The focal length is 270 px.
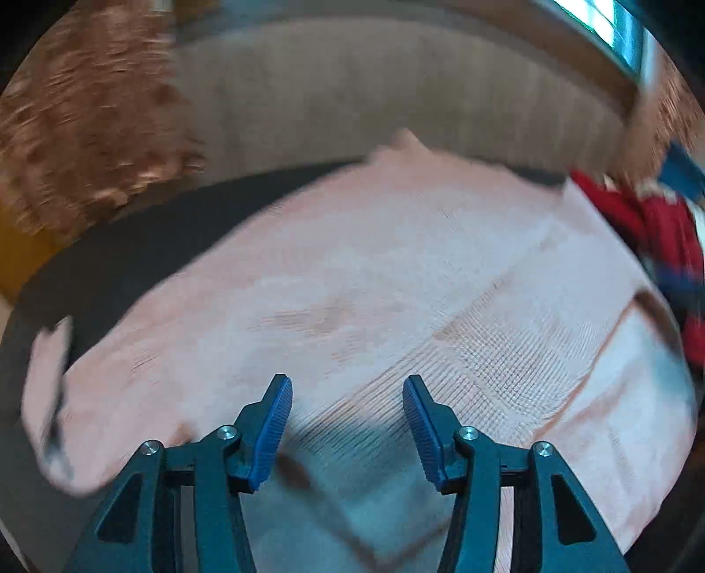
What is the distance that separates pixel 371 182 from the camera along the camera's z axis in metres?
0.28

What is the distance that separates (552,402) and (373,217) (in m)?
0.21

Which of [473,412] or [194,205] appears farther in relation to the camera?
[194,205]

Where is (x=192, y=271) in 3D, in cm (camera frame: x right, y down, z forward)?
(-13.2, -2.5, 20.2)

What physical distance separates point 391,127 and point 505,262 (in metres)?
0.46

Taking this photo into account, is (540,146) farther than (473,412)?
Yes

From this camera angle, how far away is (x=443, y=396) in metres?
0.14

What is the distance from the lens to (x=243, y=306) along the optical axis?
0.594 feet

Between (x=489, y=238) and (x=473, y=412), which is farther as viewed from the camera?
(x=489, y=238)

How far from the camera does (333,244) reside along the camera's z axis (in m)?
0.21

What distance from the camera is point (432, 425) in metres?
0.08

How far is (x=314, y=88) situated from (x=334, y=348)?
508 millimetres

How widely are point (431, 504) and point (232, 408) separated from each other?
117 millimetres

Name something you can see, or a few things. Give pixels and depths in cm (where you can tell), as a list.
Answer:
- window (617, 26)
- dark round desk (146, 246)
- pink knit sweater (365, 282): 19.0 cm

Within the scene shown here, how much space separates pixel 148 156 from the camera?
30.5cm

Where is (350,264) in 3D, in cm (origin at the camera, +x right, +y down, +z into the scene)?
(0.1, -2.8, 20.2)

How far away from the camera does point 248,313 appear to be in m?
0.18

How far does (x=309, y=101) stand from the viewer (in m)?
0.43
